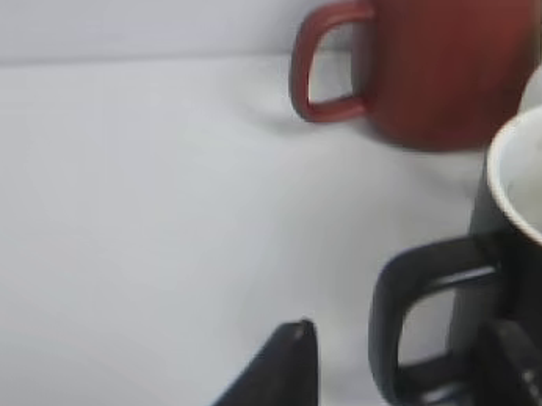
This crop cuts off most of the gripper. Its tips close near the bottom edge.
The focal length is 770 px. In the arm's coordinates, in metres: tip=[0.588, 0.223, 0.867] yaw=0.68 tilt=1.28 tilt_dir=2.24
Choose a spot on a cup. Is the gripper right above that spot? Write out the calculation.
Cup: at (445, 10)
Going straight down, the gripper lands: below the picture
Error right in the picture ≈ 0.026 m
Error up in the picture ≈ 0.217 m
Picture right, in the arm's axes = (cos(yaw), sin(yaw)) = (cos(0.68), sin(0.68)) = (0.778, 0.629)
Picture up, in the arm's axes = (-sin(yaw), cos(yaw)) = (-0.629, 0.778)
Move = error right × picture right + error up × picture up = 0.026 × (0.778, 0.629) + 0.217 × (-0.629, 0.778) = (-0.116, 0.185) m
New position = tip + move = (0.588, 0.223) + (-0.116, 0.185) = (0.472, 0.408) m
Distance to move = √((-0.116)² + 0.185²) = 0.218 m
Lined up (within 0.02 m)? 0.218 ≥ 0.02, so no
